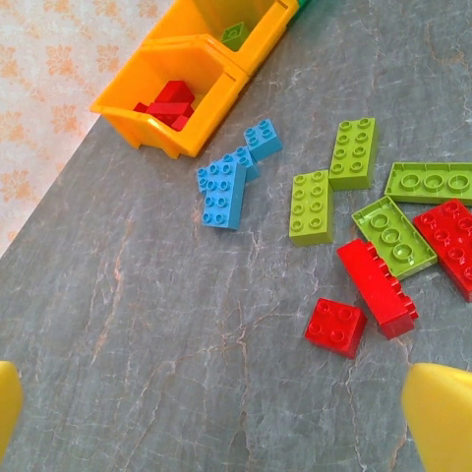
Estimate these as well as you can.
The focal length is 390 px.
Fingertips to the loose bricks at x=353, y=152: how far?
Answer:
0.286 meters in a straight line.
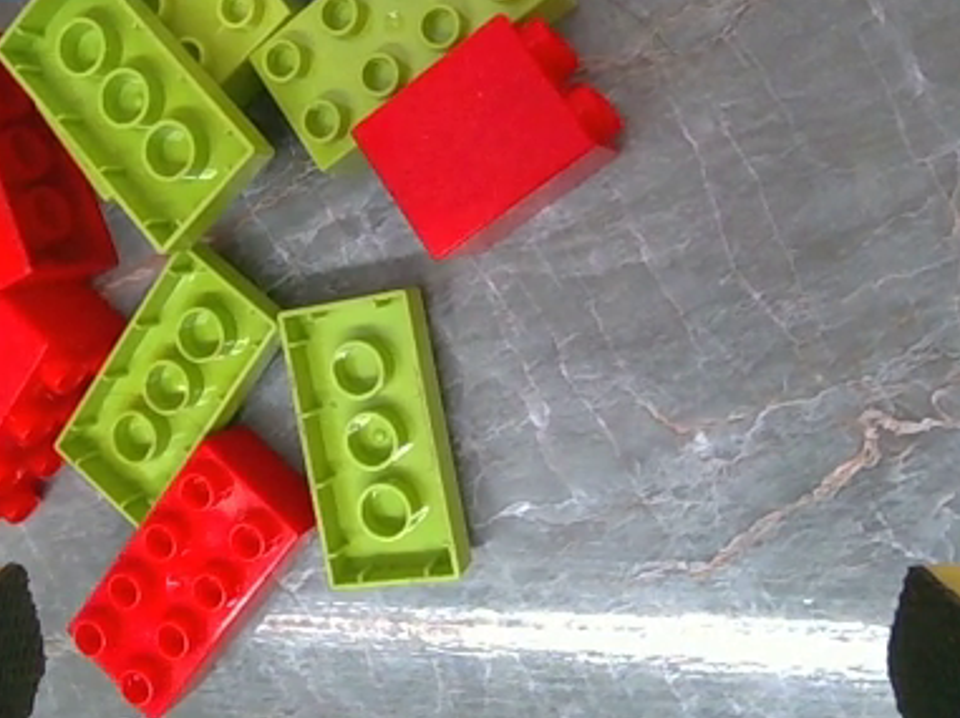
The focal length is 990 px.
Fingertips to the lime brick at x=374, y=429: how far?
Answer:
0.131 meters in a straight line.
